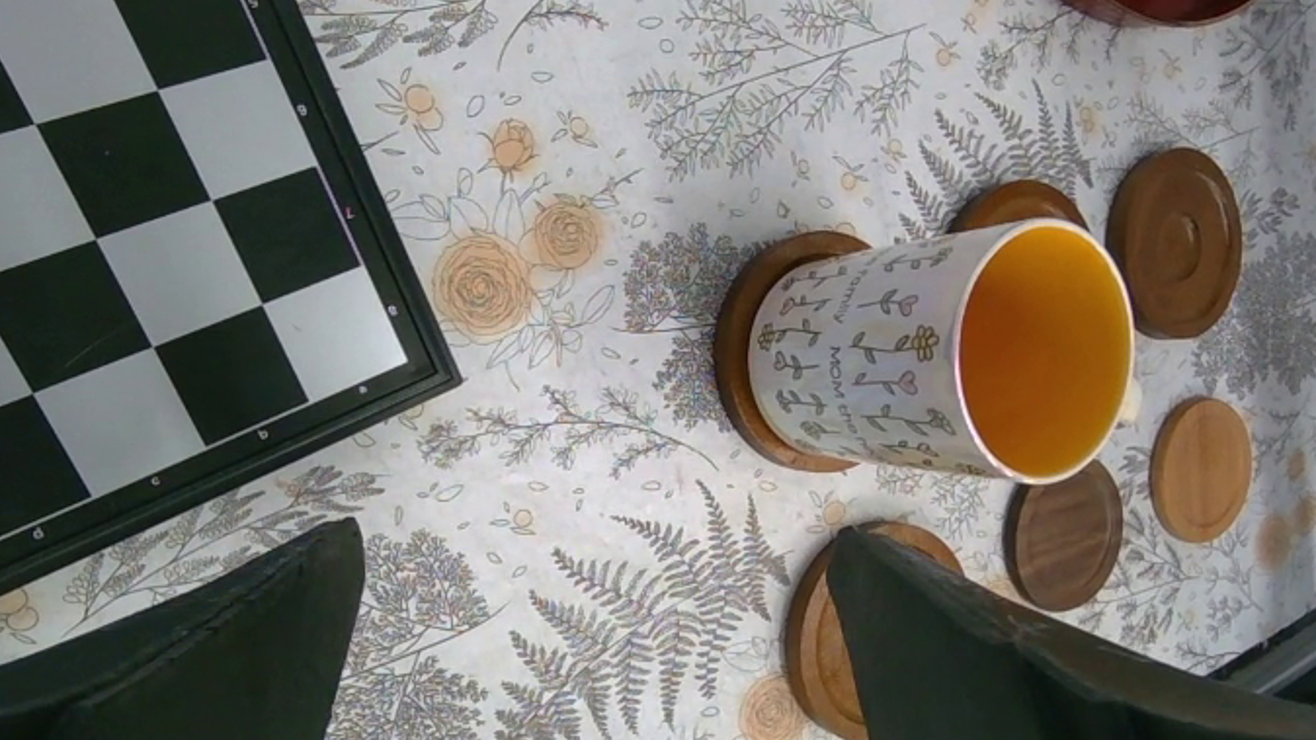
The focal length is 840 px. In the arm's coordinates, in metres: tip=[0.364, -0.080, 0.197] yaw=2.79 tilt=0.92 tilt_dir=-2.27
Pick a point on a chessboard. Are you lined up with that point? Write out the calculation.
Chessboard: pixel (104, 309)
Spot straight below the gripper: (403, 484)
Gap right in the picture ≈ -0.095 m
Gap up in the picture ≈ 0.058 m
Picture right, in the arm's axes = (cos(yaw), sin(yaw)) = (cos(2.79), sin(2.79)) = (-0.939, 0.344)
Picture up, in the arm's axes = (-sin(yaw), cos(yaw)) = (-0.344, -0.939)
Move = gap right * picture right + gap up * picture up = -0.095 * (-0.939, 0.344) + 0.058 * (-0.344, -0.939) = (0.069, -0.087) m
Goal = tip + move = (0.364, -0.080) + (0.069, -0.087) = (0.433, -0.167) m
Distance to move = sqrt(0.069^2 + (-0.087)^2) = 0.111 m
Lined up (within 0.02 m)? 0.111 >= 0.02, so no
